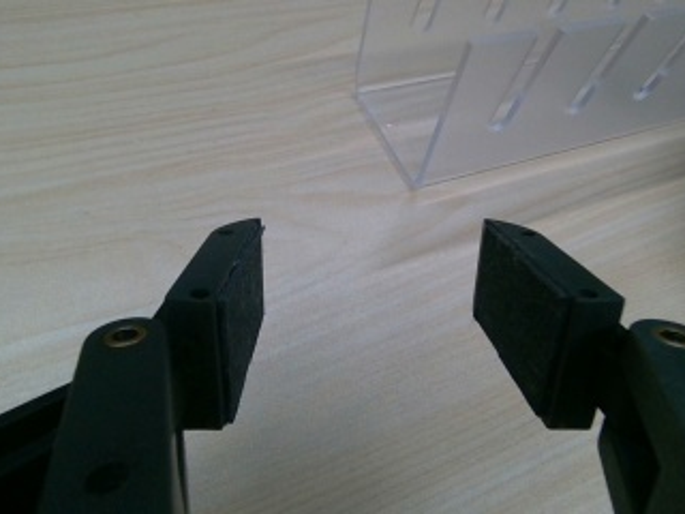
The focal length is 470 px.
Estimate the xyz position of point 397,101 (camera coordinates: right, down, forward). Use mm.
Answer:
(26, -75, 225)

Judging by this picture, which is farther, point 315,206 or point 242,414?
point 315,206

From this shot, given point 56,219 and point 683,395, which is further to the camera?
point 56,219

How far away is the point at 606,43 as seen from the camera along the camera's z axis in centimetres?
16.3

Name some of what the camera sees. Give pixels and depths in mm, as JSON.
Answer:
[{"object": "rack", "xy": [572, 86], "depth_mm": 177}]

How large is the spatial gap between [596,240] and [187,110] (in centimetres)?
18.5

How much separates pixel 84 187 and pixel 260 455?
121 mm

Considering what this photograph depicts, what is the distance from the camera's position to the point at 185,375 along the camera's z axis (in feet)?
0.253

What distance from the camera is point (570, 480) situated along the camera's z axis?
140 millimetres

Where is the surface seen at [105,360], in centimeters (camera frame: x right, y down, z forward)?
(-3.3, 1.5, 6.5)

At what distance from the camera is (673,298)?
0.183m

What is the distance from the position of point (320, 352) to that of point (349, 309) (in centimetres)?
1.9

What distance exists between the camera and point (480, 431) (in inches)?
5.71

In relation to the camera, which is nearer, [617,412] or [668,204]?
[617,412]

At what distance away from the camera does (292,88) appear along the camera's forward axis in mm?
223

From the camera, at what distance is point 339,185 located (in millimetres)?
194

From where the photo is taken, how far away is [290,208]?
0.602 feet

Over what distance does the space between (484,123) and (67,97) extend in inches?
6.99
